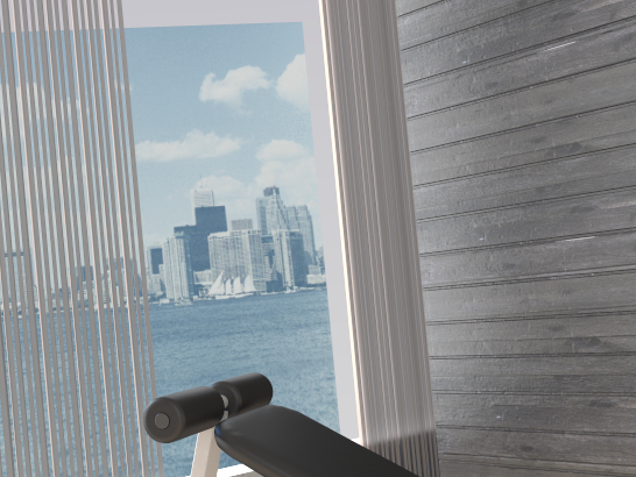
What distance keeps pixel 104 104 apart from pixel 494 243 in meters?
1.41

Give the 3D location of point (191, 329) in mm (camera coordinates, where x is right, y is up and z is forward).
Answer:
(-3971, -2884, 32570)

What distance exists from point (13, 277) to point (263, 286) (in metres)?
29.9

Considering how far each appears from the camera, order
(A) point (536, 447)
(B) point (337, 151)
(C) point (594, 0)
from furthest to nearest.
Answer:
(B) point (337, 151) → (A) point (536, 447) → (C) point (594, 0)

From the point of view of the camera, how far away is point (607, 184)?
3.17 meters

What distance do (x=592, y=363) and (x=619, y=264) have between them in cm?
33

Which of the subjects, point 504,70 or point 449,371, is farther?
point 449,371

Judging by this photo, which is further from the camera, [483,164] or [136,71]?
[136,71]

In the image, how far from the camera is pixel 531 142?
11.1ft

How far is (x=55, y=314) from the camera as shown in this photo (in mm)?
31855

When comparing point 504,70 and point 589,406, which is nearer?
point 589,406

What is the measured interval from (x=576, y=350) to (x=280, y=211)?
30156 millimetres

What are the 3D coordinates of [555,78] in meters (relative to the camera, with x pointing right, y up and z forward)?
(0.76, 0.51, 3.31)

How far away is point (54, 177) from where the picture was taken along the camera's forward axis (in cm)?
339

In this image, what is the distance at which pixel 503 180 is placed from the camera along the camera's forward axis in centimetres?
348

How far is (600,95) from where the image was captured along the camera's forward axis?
318 centimetres

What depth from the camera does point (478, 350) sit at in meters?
3.59

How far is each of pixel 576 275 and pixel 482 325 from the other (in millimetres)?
430

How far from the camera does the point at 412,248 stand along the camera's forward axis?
443 centimetres

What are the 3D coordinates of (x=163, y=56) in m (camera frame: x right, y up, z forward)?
(-4.86, 5.75, 33.00)

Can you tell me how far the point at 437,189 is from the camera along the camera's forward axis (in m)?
3.71

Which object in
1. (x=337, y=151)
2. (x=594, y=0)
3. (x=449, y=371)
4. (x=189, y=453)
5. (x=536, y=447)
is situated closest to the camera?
(x=594, y=0)

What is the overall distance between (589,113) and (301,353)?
30.2 meters
